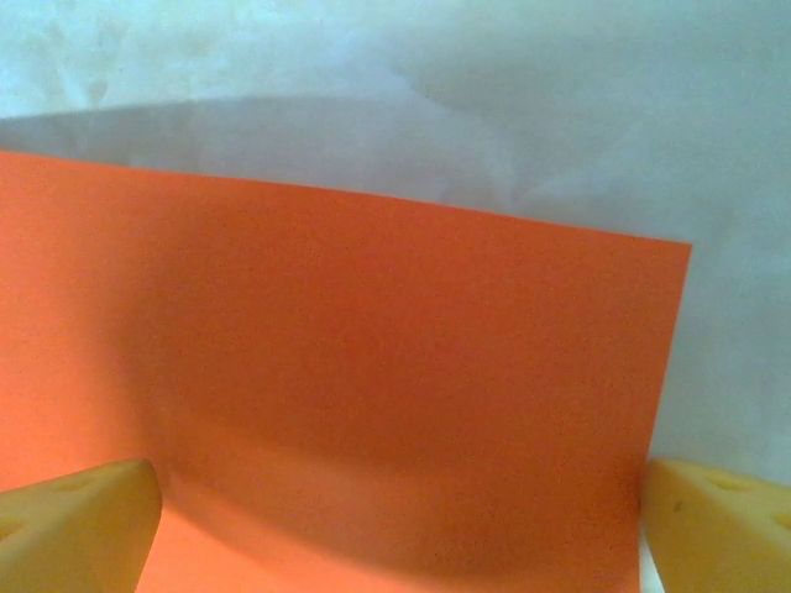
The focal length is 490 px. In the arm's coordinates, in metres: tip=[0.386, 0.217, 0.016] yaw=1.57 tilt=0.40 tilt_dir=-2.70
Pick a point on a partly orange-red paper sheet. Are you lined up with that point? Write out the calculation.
Partly orange-red paper sheet: at (380, 394)
Going straight down, the gripper lands at: (403, 474)
Error right in the image: about -0.005 m
Error up in the image: about 0.016 m
Image right, in the arm's axes = (cos(yaw), sin(yaw)) = (cos(1.57), sin(1.57)) = (0.001, 1.000)
Image up, in the arm's axes = (-sin(yaw), cos(yaw)) = (-1.000, 0.001)
Move = error right * image right + error up * image up = -0.005 * (0.001, 1.000) + 0.016 * (-1.000, 0.001) = (-0.016, -0.005) m
Goal = tip + move = (0.386, 0.217) + (-0.016, -0.005) = (0.370, 0.212) m
Distance to move = sqrt((-0.016)^2 + (-0.005)^2) = 0.017 m
Lined up (within 0.02 m)? 0.017 < 0.02, so yes
